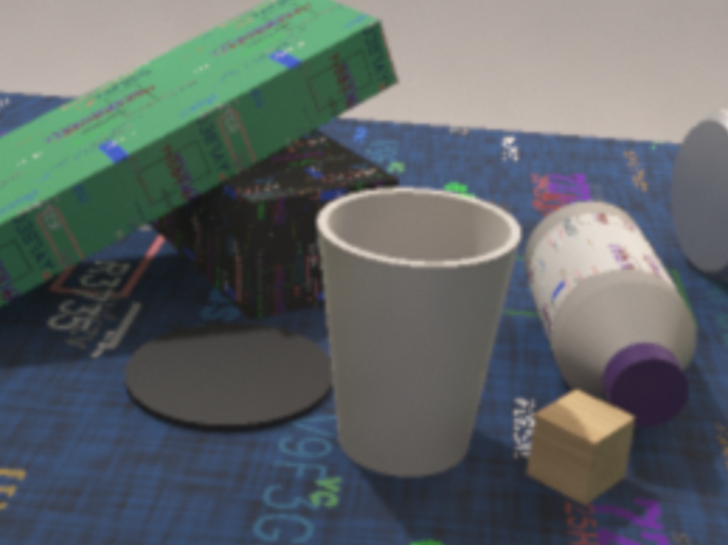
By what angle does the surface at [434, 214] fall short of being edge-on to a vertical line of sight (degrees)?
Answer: 7
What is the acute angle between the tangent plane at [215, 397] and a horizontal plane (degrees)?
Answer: 0
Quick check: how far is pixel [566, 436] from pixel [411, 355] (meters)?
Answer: 0.06
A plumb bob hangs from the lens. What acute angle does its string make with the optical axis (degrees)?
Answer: 66
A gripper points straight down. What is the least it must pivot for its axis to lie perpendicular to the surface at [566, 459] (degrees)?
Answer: 90
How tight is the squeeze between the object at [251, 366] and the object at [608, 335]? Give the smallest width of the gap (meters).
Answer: 0.09
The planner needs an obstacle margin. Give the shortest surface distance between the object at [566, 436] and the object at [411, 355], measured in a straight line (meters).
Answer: 0.02
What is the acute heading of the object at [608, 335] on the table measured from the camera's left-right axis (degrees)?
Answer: 89
